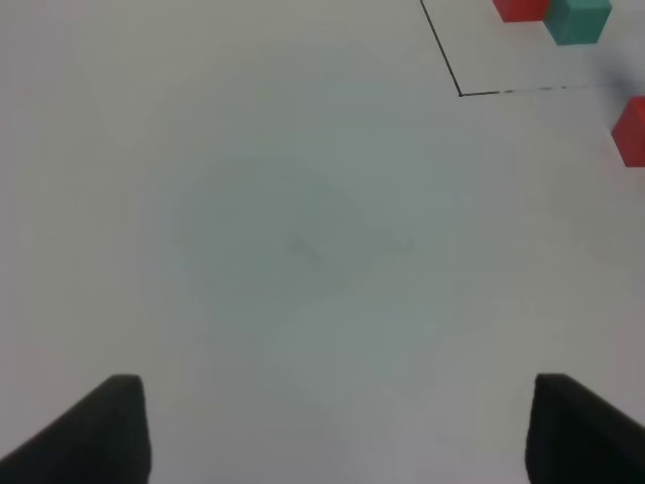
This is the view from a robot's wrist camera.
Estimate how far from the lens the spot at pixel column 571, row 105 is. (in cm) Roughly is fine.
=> 52
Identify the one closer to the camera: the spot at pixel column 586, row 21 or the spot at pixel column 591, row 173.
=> spot at pixel column 591, row 173
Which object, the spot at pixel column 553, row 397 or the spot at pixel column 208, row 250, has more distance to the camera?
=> spot at pixel column 208, row 250
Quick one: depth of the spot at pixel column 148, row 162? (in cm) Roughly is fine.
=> 46
